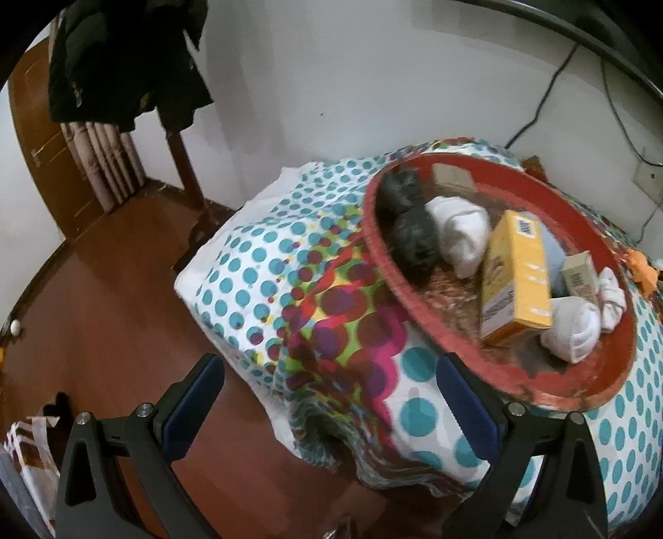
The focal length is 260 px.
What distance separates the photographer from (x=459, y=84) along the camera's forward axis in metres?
0.327

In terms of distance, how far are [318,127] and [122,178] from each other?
2136 mm

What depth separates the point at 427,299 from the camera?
7.15 inches

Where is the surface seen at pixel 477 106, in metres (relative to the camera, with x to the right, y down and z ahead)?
(0.278, -0.330, 0.339)

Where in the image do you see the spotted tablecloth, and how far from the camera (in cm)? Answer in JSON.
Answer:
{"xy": [298, 282], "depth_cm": 36.1}

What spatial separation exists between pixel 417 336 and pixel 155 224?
1.790 meters

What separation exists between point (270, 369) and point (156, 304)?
0.994m

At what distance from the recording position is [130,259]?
1203 mm

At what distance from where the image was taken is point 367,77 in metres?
0.420

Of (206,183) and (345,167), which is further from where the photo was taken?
(206,183)

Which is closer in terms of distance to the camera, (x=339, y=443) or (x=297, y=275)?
(x=297, y=275)

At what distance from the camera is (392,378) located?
0.147 metres

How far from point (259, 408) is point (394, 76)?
953 millimetres

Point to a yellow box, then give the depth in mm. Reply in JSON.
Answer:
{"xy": [517, 282], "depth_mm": 121}

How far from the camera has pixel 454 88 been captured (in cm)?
34.0

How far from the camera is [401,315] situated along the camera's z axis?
177 mm

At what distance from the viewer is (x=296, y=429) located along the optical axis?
30.5 centimetres

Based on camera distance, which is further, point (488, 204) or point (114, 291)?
point (114, 291)

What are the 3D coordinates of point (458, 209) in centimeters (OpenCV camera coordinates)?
(10.1, -5.6, 17.7)

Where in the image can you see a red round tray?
(580, 398)
